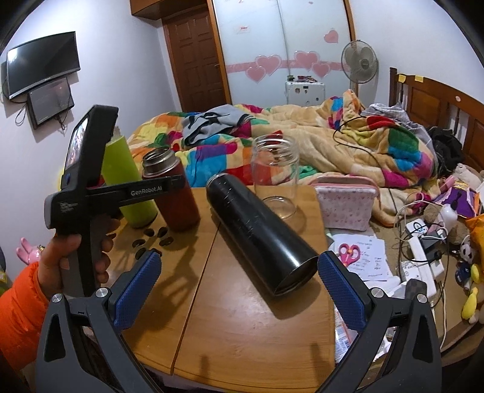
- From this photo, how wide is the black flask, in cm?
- 5.9 cm
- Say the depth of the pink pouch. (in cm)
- 41.1 cm
